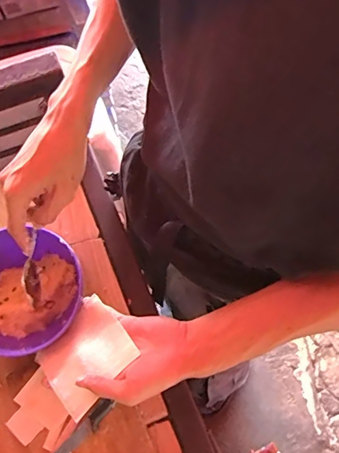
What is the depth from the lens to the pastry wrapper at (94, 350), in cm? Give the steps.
Edges: (122, 314), (52, 390)
Physical size across the view ≈ 11.7 cm
Apparent size = sqrt((122 - 52)^2 + (390 - 314)^2) = 103 px
Focal length ≈ 420 px
Distance = focal length * physical size / apparent size = 420 * 11.7 / 103 = 47.7 cm
